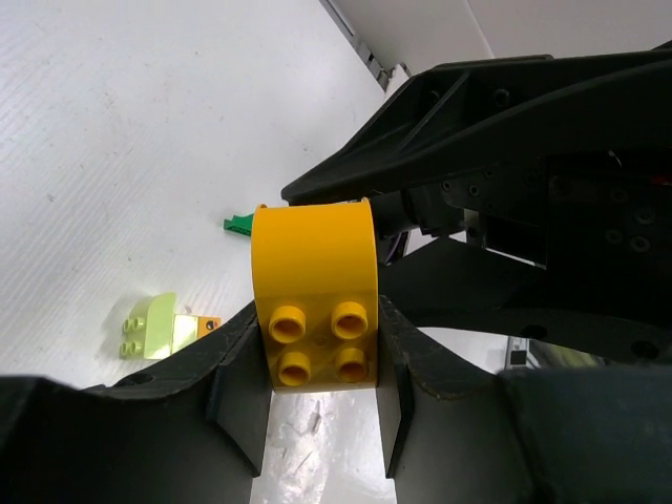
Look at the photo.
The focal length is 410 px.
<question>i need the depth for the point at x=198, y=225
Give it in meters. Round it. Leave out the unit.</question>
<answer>0.35</answer>
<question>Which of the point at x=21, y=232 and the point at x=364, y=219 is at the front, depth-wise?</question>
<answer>point at x=364, y=219</answer>
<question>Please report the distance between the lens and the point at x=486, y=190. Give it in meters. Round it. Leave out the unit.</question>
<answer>0.17</answer>
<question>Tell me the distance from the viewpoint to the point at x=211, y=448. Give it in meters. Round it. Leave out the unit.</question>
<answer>0.07</answer>
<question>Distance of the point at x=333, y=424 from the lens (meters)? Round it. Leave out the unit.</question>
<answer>0.42</answer>
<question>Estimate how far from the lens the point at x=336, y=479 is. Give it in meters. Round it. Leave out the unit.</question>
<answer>0.41</answer>
